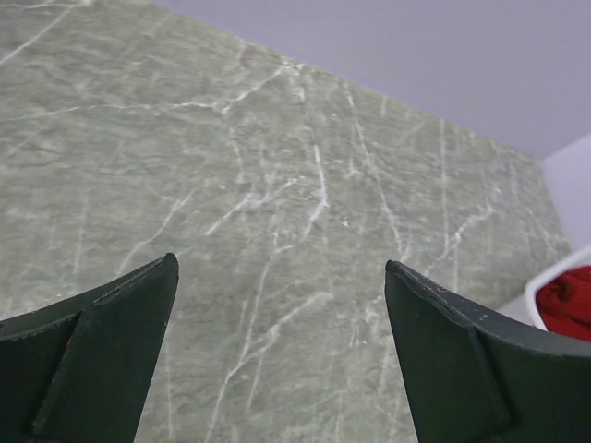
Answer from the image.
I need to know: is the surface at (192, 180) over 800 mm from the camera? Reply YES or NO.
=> NO
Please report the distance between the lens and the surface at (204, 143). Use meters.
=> 0.451 m
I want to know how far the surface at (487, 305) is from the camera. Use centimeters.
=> 57.6 cm
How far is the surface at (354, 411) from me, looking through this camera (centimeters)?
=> 40.0 cm
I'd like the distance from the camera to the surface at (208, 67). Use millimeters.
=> 504 mm
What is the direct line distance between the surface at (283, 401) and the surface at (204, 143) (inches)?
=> 12.2 in
